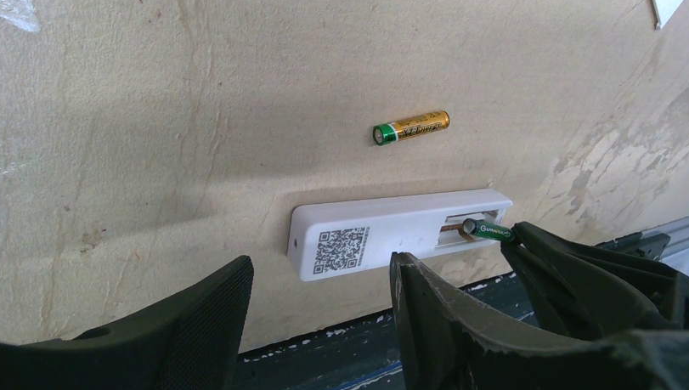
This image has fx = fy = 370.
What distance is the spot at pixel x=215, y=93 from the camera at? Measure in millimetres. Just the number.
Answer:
142
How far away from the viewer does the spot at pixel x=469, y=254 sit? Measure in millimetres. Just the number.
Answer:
285
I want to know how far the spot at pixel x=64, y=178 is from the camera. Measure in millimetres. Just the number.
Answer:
132
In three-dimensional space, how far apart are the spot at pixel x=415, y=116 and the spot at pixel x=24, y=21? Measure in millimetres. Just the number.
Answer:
156
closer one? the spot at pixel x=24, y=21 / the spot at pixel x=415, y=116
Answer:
spot at pixel x=24, y=21
